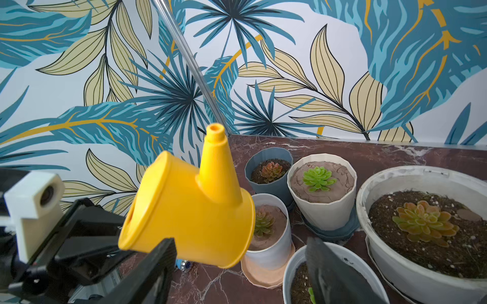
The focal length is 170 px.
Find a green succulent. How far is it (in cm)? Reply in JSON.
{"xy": [317, 176], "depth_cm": 36.9}
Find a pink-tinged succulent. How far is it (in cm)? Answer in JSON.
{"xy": [421, 220], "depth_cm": 25.1}
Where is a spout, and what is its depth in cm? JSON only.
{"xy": [217, 179], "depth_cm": 15.5}
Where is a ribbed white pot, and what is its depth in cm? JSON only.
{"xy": [328, 216], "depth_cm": 34.1}
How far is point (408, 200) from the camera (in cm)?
29.1
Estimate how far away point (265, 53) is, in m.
0.595
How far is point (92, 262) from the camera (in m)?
0.199
